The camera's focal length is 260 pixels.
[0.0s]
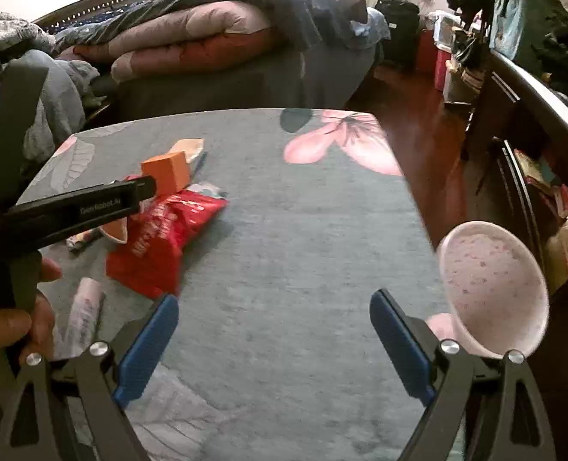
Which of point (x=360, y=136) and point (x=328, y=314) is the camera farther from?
I think point (x=360, y=136).
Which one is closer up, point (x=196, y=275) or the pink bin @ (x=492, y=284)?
I'd say point (x=196, y=275).
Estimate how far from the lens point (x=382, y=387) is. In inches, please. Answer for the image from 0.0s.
It's about 5.4 inches away.
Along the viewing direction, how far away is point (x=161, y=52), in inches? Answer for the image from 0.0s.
Its depth is about 19.9 inches.
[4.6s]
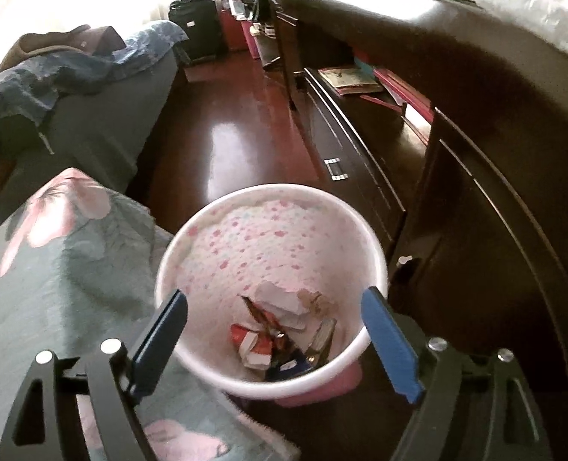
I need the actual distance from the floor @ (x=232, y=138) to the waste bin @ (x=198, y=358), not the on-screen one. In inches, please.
roughly 45.1 inches
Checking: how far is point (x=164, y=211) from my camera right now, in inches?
Point (x=164, y=211) sits about 37.6 inches away.
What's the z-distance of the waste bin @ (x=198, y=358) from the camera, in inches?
It's about 7.8 inches away.
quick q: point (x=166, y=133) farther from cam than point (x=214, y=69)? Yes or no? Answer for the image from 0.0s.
No
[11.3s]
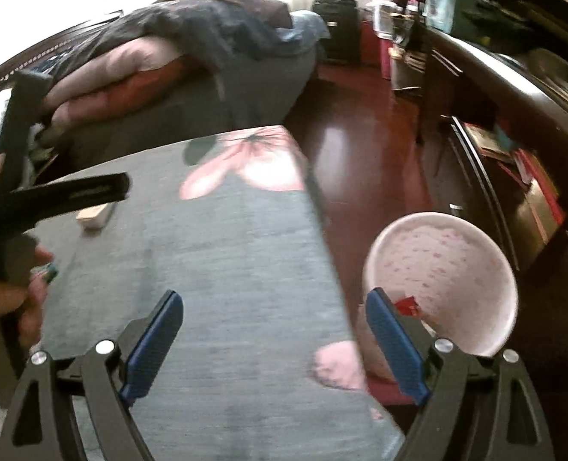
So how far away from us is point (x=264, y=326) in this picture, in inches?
It's 6.8 inches away.
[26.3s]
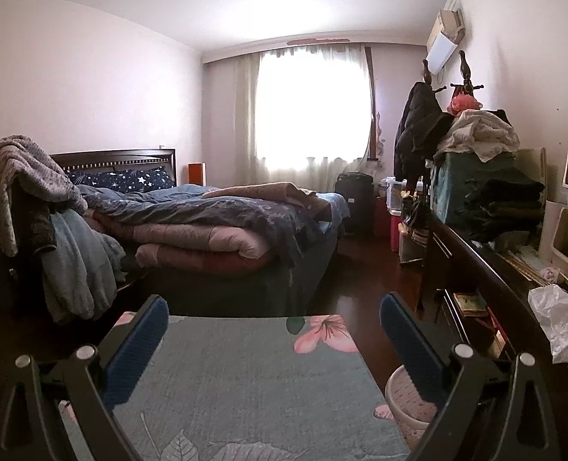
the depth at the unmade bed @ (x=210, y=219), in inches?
The camera is 33.4 inches from the unmade bed @ (x=210, y=219).
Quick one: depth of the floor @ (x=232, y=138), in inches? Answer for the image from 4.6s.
46.8 inches from the camera.
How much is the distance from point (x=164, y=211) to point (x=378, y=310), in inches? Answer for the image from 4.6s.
I'd say 39.5 inches.
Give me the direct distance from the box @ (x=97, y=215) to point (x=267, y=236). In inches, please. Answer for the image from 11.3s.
About 7.7 inches, straight-line.
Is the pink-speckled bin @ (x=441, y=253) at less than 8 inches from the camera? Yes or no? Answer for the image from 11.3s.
No
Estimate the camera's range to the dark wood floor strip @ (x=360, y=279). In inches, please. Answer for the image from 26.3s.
Maybe 78.5 inches.
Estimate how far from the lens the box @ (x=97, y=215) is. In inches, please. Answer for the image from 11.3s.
Depth: 9.5 inches.
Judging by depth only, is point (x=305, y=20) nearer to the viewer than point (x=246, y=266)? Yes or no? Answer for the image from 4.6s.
No
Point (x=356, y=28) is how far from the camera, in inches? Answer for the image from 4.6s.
Estimated at 10.4 inches.
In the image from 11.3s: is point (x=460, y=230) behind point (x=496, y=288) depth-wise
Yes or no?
Yes
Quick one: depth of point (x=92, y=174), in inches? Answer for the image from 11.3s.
I'd say 13.1 inches.
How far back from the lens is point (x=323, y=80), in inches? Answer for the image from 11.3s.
Its depth is about 75.9 inches.
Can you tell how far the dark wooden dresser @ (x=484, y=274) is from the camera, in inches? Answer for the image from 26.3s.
23.6 inches.
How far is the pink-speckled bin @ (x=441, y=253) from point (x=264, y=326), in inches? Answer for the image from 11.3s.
Around 13.1 inches, point to point.
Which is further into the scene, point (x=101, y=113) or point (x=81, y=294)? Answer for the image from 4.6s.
That would be point (x=101, y=113).
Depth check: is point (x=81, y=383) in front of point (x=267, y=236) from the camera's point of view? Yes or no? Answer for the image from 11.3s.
Yes
